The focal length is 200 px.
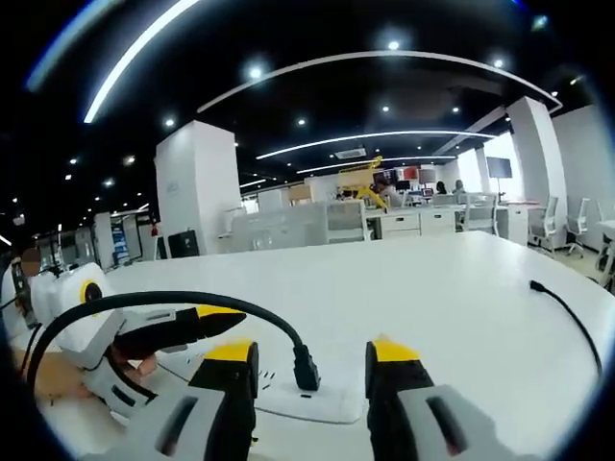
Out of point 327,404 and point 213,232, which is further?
point 213,232

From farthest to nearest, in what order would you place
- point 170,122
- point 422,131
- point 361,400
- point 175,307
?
point 422,131 > point 170,122 > point 175,307 > point 361,400

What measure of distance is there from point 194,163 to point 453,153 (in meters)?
6.510

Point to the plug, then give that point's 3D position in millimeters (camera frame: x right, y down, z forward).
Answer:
[307,370], at (-2, 90, 125)

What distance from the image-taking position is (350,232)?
1977 millimetres

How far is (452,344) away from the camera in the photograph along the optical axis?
0.475 ft

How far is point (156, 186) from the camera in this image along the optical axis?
2.687 metres

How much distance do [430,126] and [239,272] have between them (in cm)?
547.8

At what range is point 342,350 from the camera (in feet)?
0.597

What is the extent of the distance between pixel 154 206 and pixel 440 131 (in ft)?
21.136

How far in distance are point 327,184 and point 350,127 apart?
171.3 centimetres

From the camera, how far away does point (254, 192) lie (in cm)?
551.3

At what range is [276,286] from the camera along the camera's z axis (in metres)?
0.392

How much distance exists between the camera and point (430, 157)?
480.0cm

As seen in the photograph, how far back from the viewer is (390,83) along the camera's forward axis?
2.306 metres

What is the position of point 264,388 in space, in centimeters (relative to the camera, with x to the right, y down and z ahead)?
(-3.8, 12.2, 13.8)

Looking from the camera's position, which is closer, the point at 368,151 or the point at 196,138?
the point at 196,138

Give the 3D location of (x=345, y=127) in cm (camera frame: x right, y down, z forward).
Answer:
(81.5, -269.2, 405.8)

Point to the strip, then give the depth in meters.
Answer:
(312, 401), 0.120 meters

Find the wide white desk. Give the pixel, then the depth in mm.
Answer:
(461, 288), 241 mm
